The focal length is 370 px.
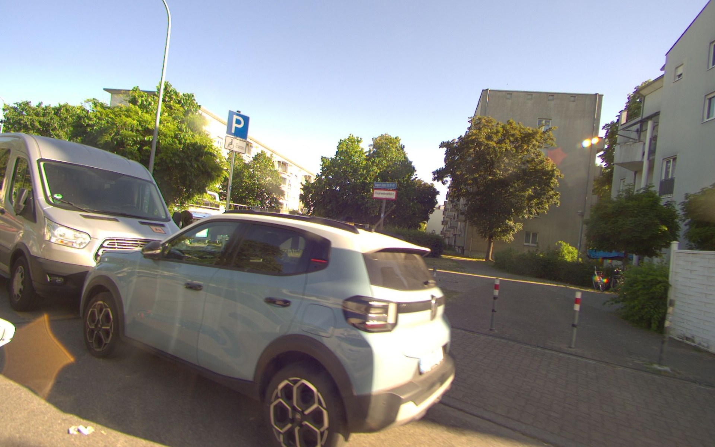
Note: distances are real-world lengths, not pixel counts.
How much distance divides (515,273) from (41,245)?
21.4 m

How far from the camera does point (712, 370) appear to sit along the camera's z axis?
18.9 ft

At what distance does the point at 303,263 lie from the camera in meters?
2.63

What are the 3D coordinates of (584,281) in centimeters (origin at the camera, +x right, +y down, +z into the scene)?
(1124, 228, 1837)

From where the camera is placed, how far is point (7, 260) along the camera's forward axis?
5023mm

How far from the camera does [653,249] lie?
18.6m

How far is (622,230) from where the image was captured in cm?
1748

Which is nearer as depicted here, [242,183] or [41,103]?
[41,103]

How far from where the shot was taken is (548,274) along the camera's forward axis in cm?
1982

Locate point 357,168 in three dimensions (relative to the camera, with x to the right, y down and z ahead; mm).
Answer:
(-135, -5915, 34610)

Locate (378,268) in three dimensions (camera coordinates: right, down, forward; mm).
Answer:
(136, 239, 2576)

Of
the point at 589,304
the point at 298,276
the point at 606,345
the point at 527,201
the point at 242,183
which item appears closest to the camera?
the point at 298,276

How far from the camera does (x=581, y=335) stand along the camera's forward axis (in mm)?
7279

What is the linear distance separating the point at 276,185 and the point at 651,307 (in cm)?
3912

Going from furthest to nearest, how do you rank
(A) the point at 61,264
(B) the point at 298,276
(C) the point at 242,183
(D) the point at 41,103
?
(C) the point at 242,183
(D) the point at 41,103
(A) the point at 61,264
(B) the point at 298,276

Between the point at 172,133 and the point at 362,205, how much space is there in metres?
19.3

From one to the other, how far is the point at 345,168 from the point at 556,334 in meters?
28.1

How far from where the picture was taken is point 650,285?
835cm

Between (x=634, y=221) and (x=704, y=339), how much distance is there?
1219 centimetres

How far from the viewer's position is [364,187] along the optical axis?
104 feet

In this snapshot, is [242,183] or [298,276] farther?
[242,183]

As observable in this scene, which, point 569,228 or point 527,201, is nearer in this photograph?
point 527,201

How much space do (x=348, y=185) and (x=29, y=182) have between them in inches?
1139
